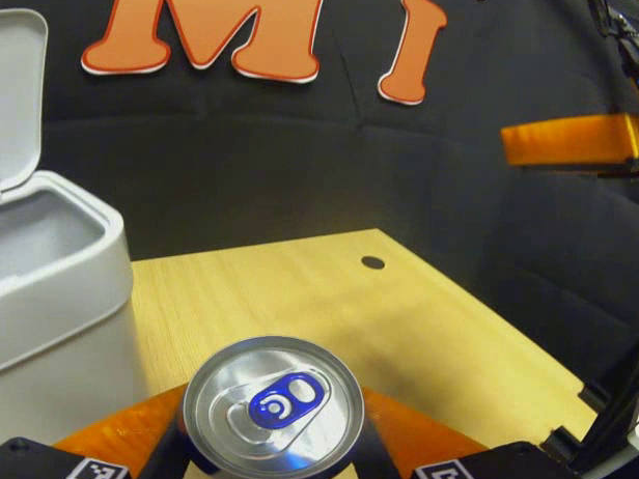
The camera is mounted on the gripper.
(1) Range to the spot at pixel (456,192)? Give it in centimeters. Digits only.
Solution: 81.7
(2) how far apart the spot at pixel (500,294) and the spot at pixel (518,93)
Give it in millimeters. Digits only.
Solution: 746
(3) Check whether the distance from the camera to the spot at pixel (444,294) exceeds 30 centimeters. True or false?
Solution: True.
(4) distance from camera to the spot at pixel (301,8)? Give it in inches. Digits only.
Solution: 15.9
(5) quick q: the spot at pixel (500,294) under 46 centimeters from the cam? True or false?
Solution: False.
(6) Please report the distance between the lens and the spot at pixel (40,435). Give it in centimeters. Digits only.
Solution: 13.1
